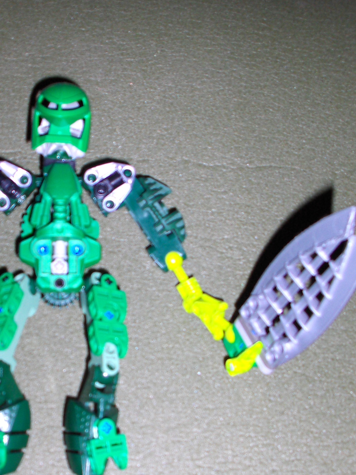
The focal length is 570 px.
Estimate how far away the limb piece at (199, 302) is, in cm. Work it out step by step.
Endpoints: (165, 262), (234, 335)
Actual size ~ 5.4 cm
Apparent size = sqrt((234 - 165)**2 + (335 - 262)**2) = 100 px
Distance from the camera = focal length * actual size / apparent size = 570 * 5.4 / 100 = 30.8 cm
